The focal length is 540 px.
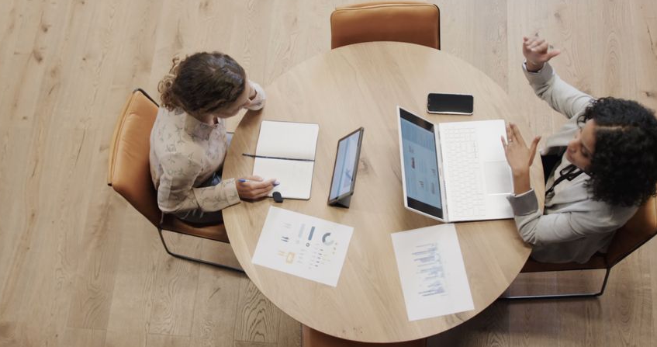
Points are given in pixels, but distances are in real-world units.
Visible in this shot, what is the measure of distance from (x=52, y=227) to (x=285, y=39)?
154cm

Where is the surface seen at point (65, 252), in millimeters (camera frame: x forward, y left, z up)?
(2564, 1293, -389)

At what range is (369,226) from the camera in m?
1.77

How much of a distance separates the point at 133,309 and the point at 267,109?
4.00 feet

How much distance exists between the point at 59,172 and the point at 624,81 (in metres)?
2.85

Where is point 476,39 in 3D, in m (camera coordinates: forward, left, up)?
(2.83, -0.76, 0.68)

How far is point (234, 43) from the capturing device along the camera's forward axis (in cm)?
290

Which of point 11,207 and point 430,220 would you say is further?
point 11,207

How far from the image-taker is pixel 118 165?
175 centimetres

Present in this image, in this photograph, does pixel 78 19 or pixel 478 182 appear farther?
pixel 78 19

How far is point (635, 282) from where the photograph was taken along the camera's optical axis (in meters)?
2.39

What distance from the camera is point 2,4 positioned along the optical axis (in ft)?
10.1

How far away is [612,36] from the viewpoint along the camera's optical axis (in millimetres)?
2781

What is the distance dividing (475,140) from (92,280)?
1870mm

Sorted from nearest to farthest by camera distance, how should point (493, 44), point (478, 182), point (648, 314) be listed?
point (478, 182)
point (648, 314)
point (493, 44)

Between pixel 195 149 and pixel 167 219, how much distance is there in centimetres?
43

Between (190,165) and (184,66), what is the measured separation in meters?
0.32

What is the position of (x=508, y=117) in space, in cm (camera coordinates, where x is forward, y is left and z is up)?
(188, -61, 19)

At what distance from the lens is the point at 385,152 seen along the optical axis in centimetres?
186

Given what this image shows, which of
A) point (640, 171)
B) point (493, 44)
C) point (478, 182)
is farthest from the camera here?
point (493, 44)

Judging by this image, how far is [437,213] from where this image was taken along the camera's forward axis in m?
1.73

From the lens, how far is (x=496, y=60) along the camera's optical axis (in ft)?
9.14

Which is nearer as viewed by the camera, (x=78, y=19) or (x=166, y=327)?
(x=166, y=327)
